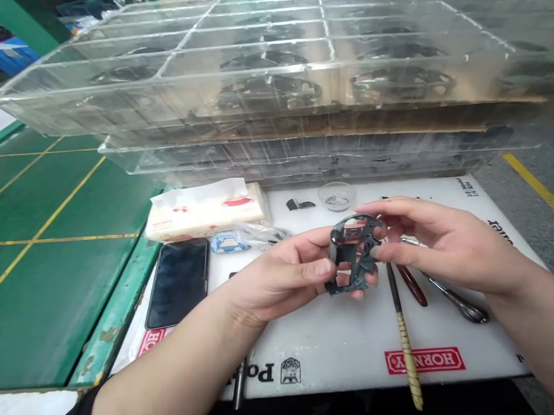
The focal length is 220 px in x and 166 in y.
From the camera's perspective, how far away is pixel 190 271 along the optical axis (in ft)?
1.216

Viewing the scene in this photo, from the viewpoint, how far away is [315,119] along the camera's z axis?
254mm

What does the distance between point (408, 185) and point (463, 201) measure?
0.339ft

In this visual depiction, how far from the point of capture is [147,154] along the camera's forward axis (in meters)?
0.359

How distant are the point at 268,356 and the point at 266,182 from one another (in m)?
0.339

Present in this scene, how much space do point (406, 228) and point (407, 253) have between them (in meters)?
0.091

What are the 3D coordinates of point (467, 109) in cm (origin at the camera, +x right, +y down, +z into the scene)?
(20.3, -14.1, 20.5)

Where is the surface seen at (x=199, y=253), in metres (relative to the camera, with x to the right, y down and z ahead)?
(-0.119, 0.097, 0.389)

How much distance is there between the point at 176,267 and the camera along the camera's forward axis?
38.2 cm

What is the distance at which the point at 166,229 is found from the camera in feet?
1.257

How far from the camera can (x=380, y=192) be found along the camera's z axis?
0.395m

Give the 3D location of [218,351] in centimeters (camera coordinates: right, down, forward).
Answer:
(-5.4, 18.2, 22.9)

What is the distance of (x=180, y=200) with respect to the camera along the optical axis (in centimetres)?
38.1

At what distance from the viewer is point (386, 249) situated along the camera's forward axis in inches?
6.72

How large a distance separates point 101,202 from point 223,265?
37.8 centimetres

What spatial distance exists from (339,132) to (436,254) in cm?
19.8

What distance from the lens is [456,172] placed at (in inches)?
14.77

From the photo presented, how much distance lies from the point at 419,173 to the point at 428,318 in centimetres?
32.8

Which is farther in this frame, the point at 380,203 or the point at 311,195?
the point at 311,195
